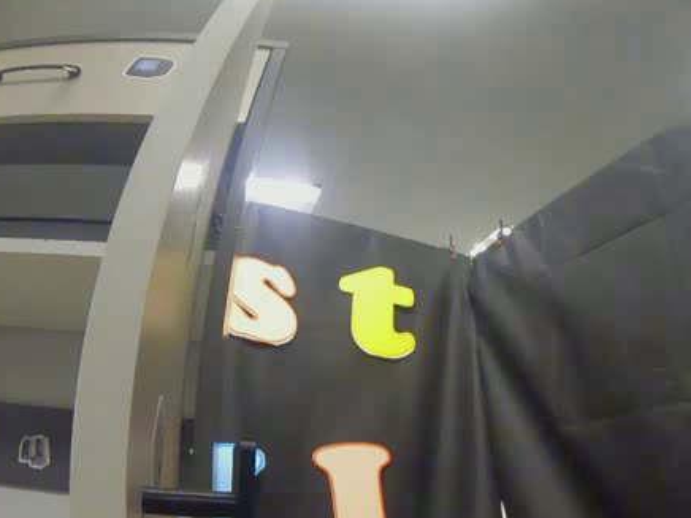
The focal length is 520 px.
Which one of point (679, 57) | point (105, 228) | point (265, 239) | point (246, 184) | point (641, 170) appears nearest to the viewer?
point (246, 184)

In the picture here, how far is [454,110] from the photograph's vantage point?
1884 millimetres

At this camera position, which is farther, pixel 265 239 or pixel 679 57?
pixel 679 57

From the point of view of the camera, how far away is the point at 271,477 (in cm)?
81.6

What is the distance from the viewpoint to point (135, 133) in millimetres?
478

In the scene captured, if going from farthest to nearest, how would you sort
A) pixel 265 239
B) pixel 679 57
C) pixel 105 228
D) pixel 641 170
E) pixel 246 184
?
pixel 679 57
pixel 265 239
pixel 641 170
pixel 105 228
pixel 246 184

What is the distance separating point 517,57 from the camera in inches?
66.65

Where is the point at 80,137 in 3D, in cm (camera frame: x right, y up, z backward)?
(-27.6, 16.2, -47.3)

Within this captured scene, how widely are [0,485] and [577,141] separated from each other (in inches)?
85.11

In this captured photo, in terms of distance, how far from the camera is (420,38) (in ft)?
5.482

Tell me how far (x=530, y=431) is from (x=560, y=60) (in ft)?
5.056

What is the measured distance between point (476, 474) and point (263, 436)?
0.454 metres

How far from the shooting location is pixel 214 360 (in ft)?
1.125

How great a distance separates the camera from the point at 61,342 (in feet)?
1.911

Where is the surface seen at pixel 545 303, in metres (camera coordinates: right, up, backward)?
(0.414, -0.092, -0.995)

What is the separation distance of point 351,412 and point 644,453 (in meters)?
0.560

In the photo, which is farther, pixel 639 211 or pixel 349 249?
pixel 349 249

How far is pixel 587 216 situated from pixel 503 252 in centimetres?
28.3

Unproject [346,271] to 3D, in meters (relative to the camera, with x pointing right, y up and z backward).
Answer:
(0.002, -0.032, -1.172)

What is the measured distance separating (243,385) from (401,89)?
144.7 centimetres

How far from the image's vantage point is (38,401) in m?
0.544

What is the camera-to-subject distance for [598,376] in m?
0.795

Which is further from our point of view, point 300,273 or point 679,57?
point 679,57
